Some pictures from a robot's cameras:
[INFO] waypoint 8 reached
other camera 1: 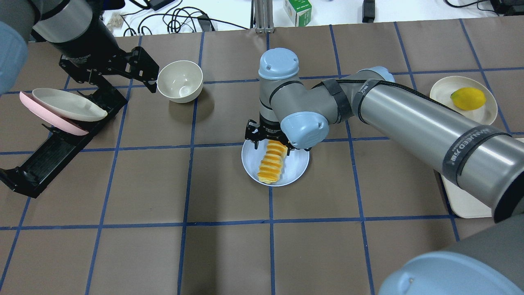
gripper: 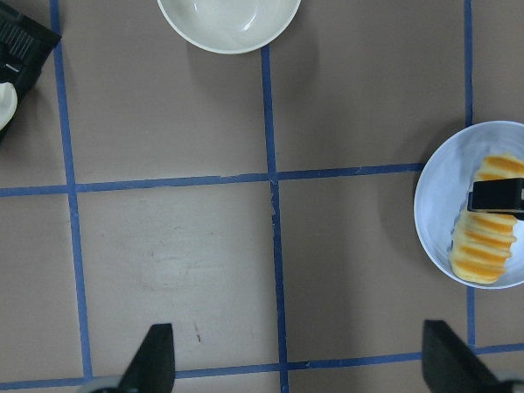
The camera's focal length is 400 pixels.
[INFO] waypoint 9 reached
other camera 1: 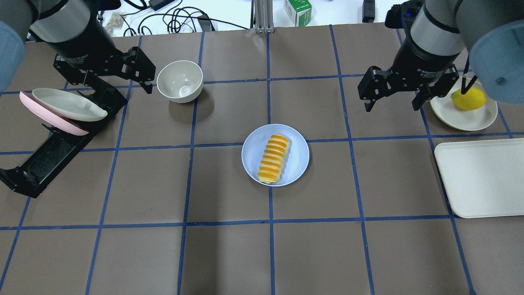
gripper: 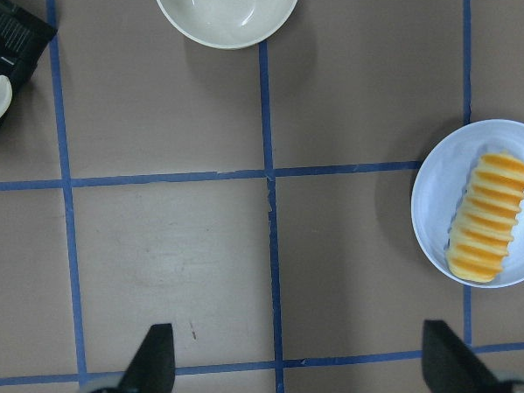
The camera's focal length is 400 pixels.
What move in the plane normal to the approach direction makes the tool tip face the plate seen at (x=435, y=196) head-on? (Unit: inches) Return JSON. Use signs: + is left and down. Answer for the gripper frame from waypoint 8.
{"left_in": -7.8, "down_in": -0.3}
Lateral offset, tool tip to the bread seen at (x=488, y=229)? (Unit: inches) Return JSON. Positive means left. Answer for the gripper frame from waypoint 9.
{"left_in": -9.7}
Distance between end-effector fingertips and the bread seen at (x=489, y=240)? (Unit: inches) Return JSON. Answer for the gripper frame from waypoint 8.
{"answer_in": 15.0}
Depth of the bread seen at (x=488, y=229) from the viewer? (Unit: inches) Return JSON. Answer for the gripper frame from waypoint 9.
{"answer_in": 18.4}
